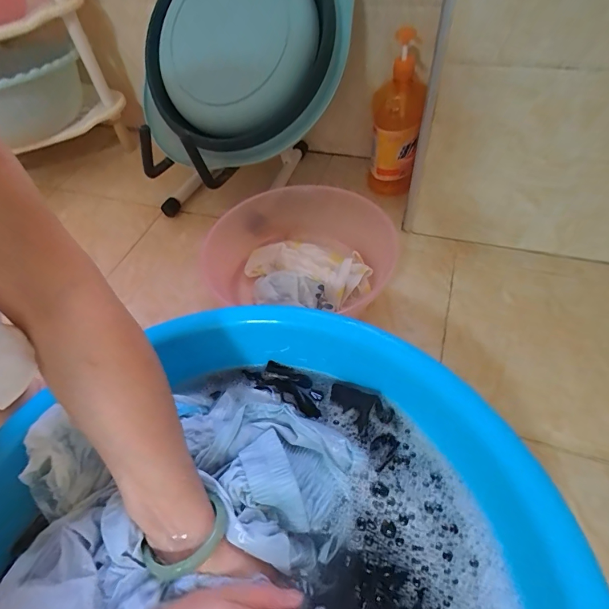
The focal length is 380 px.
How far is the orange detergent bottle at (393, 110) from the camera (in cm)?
70.4
